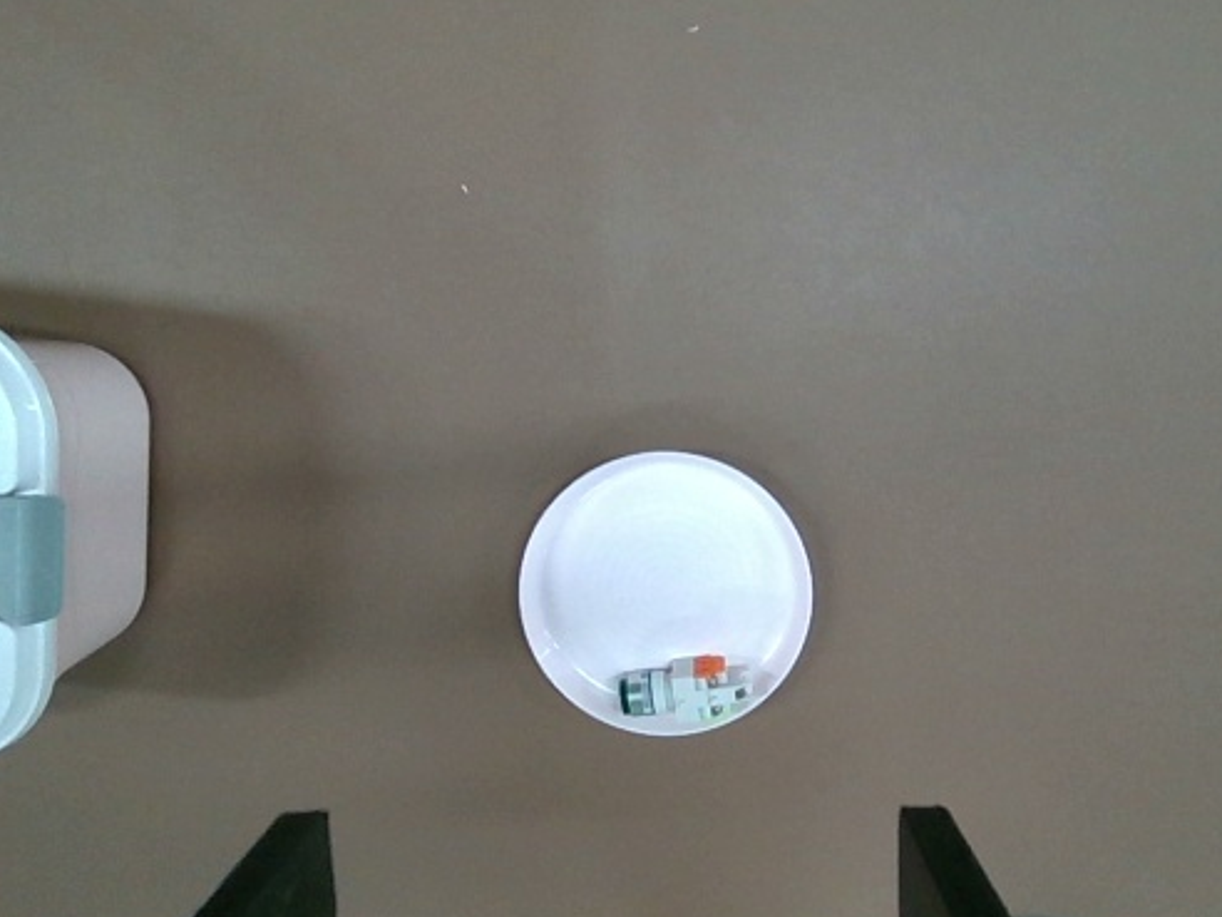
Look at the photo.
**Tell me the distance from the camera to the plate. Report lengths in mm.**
about 619 mm

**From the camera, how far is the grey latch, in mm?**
about 468 mm

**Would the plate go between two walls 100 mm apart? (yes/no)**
no

